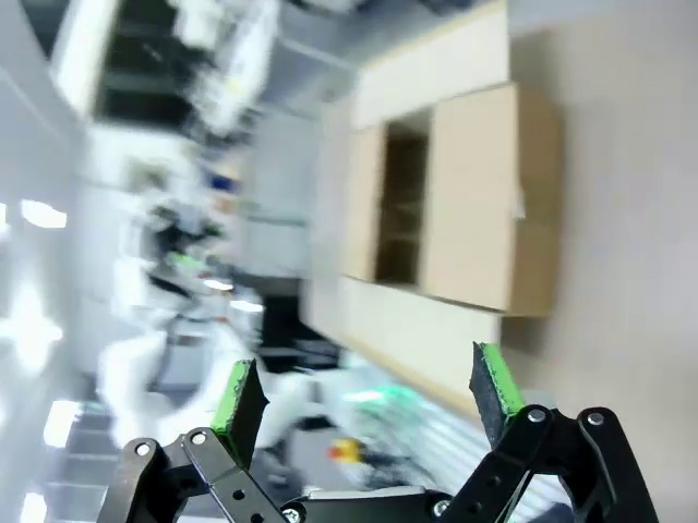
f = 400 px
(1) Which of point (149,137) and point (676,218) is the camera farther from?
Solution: point (149,137)
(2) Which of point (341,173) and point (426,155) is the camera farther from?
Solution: point (341,173)
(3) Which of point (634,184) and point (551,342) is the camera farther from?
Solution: point (551,342)
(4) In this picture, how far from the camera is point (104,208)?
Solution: about 423.0cm
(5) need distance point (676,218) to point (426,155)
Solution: about 43.2cm
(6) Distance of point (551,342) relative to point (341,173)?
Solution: about 64.7cm
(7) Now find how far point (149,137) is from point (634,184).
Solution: about 518.1cm
